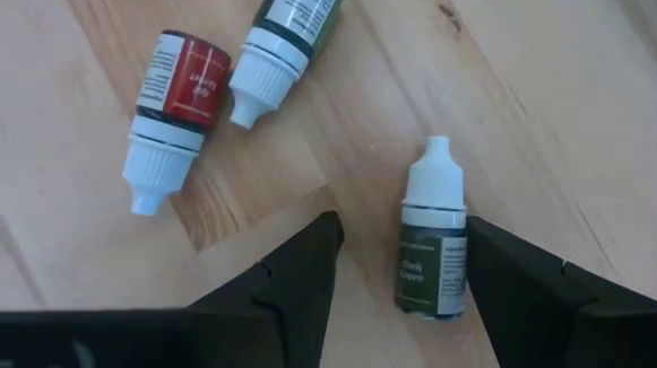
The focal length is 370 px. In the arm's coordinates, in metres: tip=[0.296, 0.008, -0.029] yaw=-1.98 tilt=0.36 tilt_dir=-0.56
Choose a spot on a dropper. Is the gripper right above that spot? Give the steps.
Dropper: pixel (433, 233)
Where the gripper would land: (398, 229)
Offset right in the picture ≈ 0.004 m
Offset up in the picture ≈ 0.003 m
Picture right, in the arm's axes = (cos(yaw), sin(yaw)) = (cos(-1.98), sin(-1.98)) = (-0.398, -0.917)
Picture up, in the arm's axes = (-sin(yaw), cos(yaw)) = (0.917, -0.398)
Move = offset right · picture right + offset up · picture up = 0.004 · (-0.398, -0.917) + 0.003 · (0.917, -0.398) = (0.001, -0.005) m
Target = tip + move = (0.296, 0.008) + (0.001, -0.005) = (0.297, 0.003) m
Distance to move = √(0.001² + (-0.005)²) = 0.005 m
Lined up (within 0.02 m)? 0.005 < 0.02, so yes
